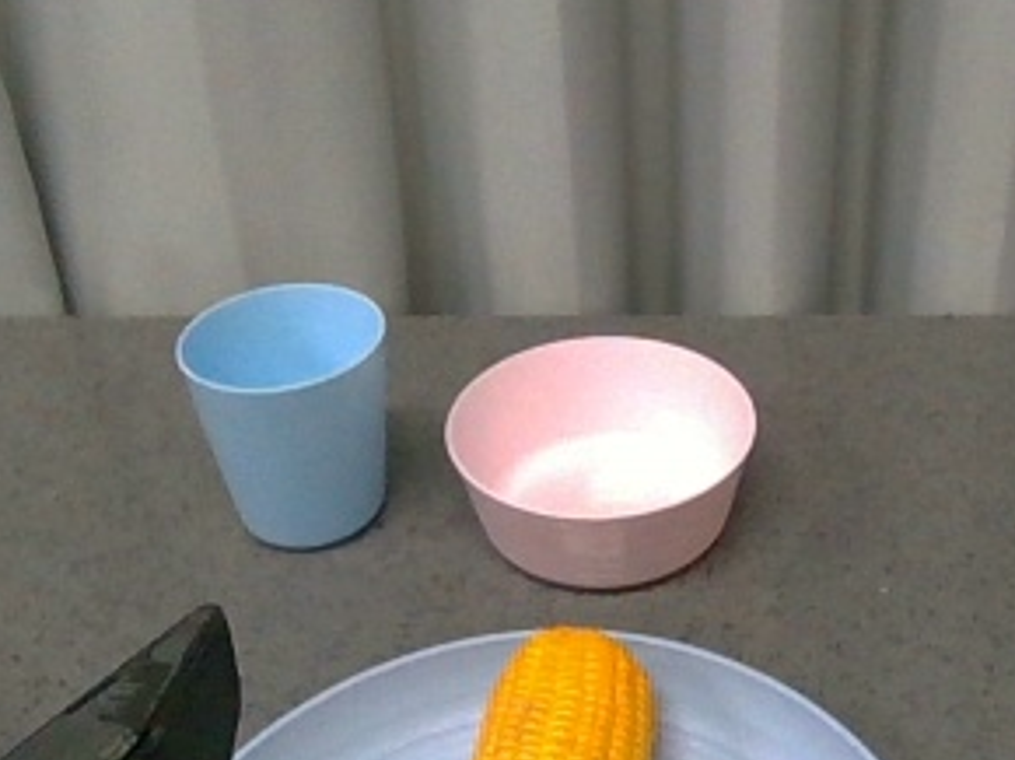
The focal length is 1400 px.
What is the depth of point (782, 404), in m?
0.64
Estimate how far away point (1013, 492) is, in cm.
57.6
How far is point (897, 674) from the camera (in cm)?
48.6
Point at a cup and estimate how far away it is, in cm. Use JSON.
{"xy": [274, 453], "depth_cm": 51.4}
